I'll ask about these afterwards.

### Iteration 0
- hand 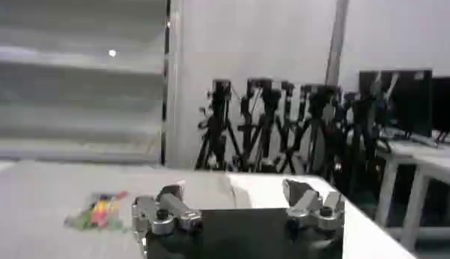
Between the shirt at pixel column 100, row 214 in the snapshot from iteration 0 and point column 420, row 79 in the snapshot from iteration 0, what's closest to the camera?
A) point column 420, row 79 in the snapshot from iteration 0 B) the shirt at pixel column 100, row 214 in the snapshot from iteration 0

B


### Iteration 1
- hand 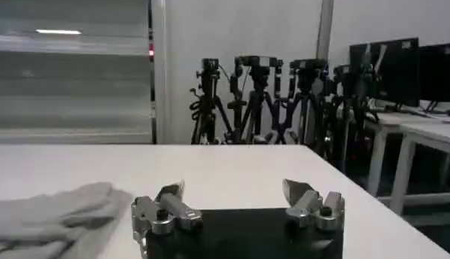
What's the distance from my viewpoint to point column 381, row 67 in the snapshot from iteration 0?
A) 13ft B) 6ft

B


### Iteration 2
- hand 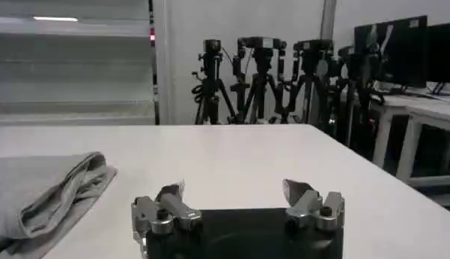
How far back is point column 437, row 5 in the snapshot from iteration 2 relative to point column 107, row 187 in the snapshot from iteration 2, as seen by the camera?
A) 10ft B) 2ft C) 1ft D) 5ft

D

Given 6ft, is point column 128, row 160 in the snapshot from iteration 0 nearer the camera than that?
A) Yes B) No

A

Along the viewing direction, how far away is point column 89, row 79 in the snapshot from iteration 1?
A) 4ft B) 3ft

A

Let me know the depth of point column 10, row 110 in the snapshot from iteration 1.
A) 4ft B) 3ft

A

